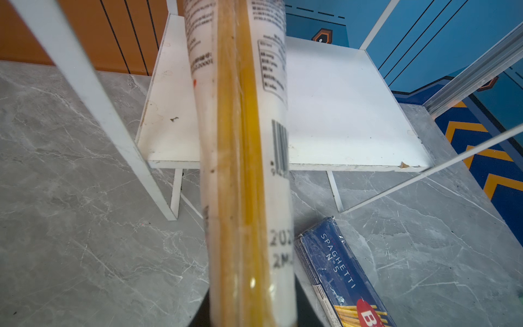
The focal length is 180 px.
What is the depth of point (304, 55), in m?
0.246
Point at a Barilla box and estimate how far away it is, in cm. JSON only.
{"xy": [353, 305], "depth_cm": 22.8}
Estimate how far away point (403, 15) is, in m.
0.373
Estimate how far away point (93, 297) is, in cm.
21.4
